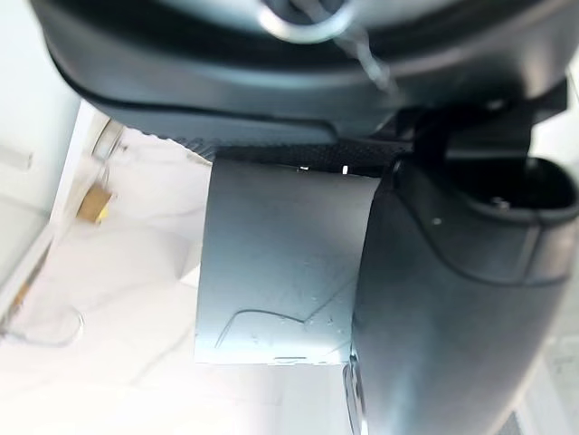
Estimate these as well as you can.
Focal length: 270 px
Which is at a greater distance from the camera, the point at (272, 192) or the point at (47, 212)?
the point at (47, 212)
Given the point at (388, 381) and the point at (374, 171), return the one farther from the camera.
the point at (374, 171)
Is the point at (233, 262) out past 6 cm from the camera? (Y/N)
Y
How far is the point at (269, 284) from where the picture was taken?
approximately 8.0 cm
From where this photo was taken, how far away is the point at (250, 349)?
approximately 8.3 cm
